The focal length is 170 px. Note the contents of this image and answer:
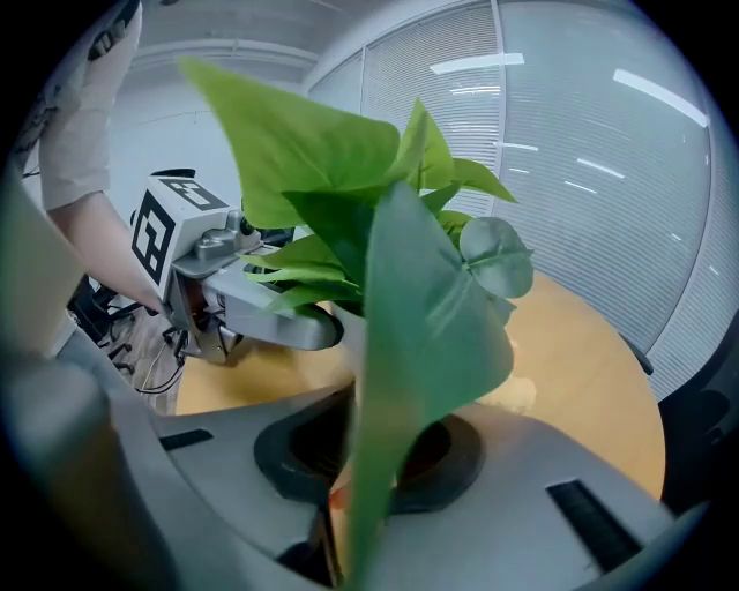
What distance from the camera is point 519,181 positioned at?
1.905 feet

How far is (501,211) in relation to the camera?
27.27 inches

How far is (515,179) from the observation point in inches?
23.15

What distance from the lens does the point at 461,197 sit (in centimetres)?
81.5

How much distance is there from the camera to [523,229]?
2.105 feet
